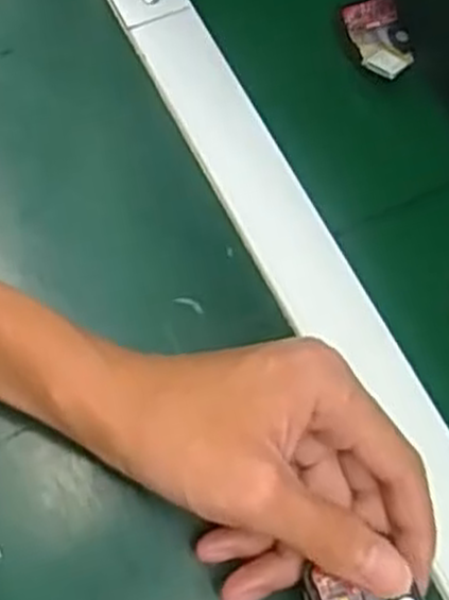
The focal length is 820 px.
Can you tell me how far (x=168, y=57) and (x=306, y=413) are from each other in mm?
213

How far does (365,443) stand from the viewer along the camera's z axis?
31.1 centimetres

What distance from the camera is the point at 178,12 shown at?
0.429 meters

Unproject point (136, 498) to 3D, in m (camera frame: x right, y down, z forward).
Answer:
(-0.038, 0.082, 0.359)

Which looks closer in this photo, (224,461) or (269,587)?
(224,461)

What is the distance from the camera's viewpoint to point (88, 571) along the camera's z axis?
0.348 m

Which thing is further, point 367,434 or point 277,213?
point 277,213

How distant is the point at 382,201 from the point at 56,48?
0.186m

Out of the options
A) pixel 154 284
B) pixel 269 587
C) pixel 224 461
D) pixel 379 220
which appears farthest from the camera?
pixel 379 220

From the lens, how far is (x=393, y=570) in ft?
1.004

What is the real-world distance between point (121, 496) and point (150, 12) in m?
0.245

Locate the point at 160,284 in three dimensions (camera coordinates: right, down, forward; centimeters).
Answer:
(-3.0, -0.8, 38.0)

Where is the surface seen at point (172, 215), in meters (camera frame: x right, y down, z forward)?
(-0.025, -0.041, 0.395)

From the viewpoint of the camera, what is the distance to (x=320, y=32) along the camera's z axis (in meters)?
0.437

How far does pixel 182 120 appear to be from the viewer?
0.413 meters

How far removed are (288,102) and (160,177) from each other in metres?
0.084

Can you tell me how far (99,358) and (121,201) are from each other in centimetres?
10.4

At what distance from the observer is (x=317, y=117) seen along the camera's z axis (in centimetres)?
42.8

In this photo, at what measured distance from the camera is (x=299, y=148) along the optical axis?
1.392ft

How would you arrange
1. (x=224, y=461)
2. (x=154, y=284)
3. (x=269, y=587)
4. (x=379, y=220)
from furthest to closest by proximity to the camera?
(x=379, y=220) > (x=154, y=284) > (x=269, y=587) > (x=224, y=461)

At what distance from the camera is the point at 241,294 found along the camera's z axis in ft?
1.275

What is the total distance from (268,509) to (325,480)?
0.173ft

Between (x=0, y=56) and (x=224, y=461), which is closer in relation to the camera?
(x=224, y=461)
